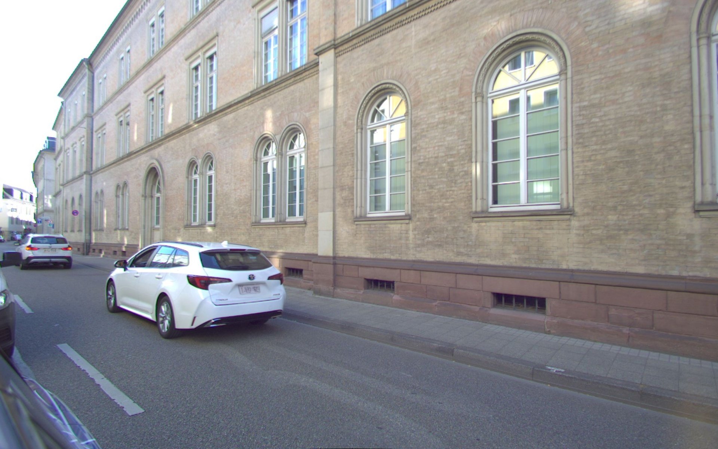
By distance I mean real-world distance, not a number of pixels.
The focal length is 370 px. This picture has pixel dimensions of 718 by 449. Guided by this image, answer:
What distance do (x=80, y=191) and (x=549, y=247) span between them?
3351 centimetres

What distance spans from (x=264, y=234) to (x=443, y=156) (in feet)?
21.7

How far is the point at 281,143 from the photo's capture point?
11.1 metres

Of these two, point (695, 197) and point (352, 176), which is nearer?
point (695, 197)

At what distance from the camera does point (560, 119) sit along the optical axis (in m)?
5.83

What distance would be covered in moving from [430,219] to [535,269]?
2.03 meters

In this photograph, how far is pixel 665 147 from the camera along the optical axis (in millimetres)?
4729

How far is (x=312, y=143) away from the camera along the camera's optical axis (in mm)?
10022

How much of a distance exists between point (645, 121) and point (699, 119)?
1.69ft

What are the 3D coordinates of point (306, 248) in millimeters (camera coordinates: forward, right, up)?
(10080, -1259, -656)

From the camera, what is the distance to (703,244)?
175 inches

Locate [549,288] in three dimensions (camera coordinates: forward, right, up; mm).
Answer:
(5515, 2900, -940)

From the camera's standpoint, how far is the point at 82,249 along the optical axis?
27.2m

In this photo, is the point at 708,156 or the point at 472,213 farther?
the point at 472,213

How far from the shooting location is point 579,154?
539 centimetres

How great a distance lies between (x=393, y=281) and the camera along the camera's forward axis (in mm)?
7555

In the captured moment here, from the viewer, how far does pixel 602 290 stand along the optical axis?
16.8 ft

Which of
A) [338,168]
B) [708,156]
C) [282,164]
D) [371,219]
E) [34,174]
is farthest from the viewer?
[34,174]

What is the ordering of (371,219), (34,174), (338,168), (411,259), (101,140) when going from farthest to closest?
(34,174), (101,140), (338,168), (371,219), (411,259)

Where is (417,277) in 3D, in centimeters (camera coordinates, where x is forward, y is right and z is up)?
(712, 122, -101)

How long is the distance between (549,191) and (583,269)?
5.04 feet

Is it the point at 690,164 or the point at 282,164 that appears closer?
the point at 690,164

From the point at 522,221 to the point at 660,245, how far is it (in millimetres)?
1726
